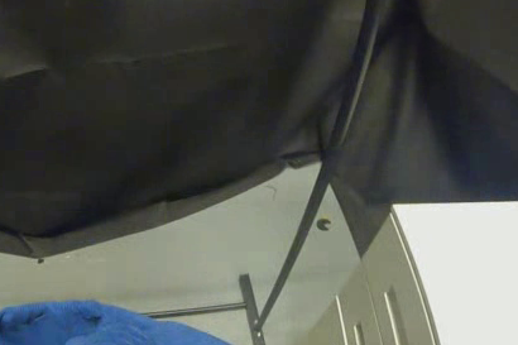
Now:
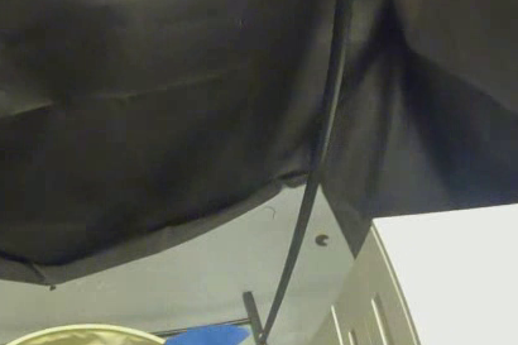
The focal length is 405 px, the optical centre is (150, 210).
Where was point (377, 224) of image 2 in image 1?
[396, 211]
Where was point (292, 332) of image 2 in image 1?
[289, 322]
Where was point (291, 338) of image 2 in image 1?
[288, 327]
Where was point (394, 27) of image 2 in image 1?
[413, 11]
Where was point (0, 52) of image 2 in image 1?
out of view
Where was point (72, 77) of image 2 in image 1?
[72, 41]
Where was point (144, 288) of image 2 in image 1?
[135, 266]
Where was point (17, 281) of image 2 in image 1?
[4, 252]
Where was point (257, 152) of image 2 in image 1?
[261, 129]
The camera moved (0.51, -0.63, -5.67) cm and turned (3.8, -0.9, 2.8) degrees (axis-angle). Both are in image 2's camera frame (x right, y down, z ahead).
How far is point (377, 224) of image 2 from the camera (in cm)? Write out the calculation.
Same point in image 1: (396, 211)
Lens distortion: too large to triangulate
Depth by eye ≈ 50.8 cm
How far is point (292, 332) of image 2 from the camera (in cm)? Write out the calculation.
Same point in image 1: (289, 322)
Lens distortion: too large to triangulate
Depth by eye ≈ 100.3 cm
